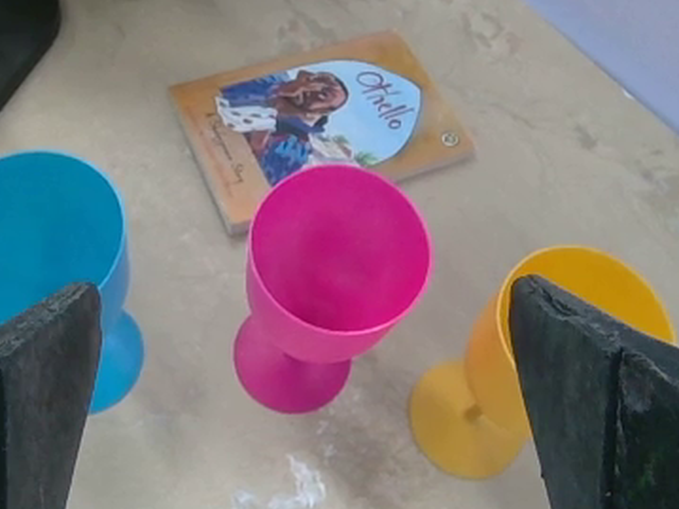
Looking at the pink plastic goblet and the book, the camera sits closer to the pink plastic goblet.
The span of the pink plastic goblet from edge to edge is 0.078 m.
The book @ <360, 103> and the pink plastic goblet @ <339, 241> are 0.207 m apart.
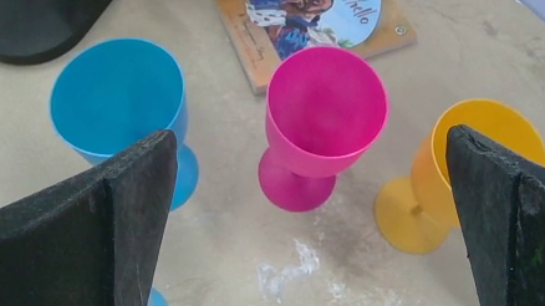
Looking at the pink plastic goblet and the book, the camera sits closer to the pink plastic goblet.
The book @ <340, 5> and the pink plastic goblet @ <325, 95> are 0.209 m apart.
